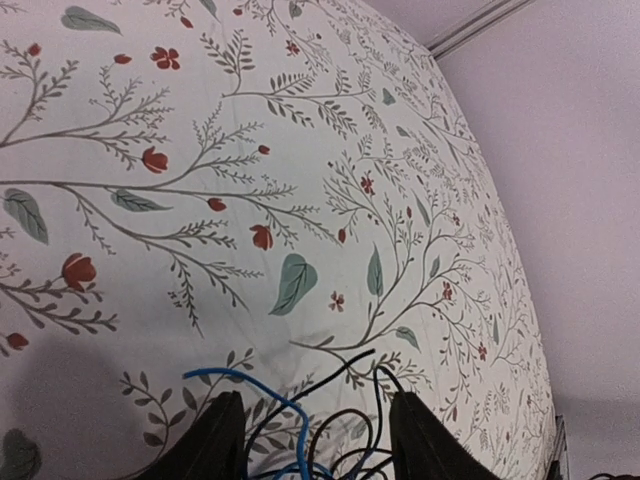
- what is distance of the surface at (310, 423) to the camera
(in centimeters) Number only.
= 12.9
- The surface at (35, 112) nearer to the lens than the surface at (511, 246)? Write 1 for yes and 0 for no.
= 1
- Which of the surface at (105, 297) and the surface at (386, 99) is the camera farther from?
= surface at (386, 99)
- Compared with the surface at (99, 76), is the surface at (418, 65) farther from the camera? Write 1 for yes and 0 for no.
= 1
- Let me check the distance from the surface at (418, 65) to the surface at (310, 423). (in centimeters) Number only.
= 46.6
